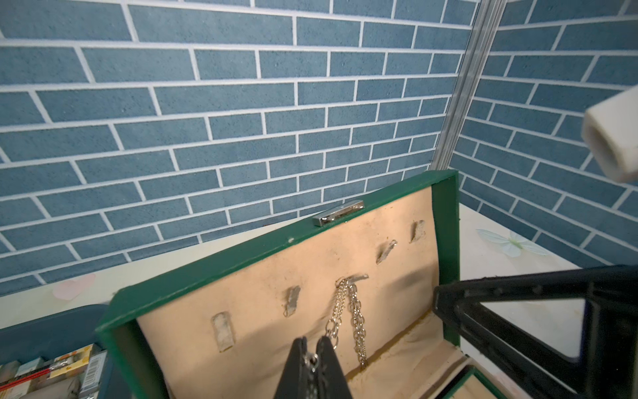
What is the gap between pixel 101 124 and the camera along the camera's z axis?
295 millimetres

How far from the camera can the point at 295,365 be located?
0.248ft

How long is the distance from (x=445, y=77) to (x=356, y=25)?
266mm

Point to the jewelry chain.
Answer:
(356, 311)

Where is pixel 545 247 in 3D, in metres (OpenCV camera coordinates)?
(0.485, 0.065, 0.461)

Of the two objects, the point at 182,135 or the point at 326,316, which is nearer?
the point at 326,316

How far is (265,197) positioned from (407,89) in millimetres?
377

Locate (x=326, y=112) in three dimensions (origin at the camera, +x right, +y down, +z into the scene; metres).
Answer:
(0.028, -0.182, 0.428)

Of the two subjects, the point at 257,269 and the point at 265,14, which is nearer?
the point at 257,269

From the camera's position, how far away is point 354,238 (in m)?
0.140

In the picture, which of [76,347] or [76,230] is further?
[76,230]

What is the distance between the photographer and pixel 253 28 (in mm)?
319

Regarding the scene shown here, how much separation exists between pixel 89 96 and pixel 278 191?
0.300m

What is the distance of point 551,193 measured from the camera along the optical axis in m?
0.436

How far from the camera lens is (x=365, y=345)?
6.32 inches

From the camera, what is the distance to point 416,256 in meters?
0.170

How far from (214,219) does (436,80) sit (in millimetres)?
559

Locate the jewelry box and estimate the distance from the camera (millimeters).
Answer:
[242,248], 105 millimeters

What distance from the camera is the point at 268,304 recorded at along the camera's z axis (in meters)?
0.113
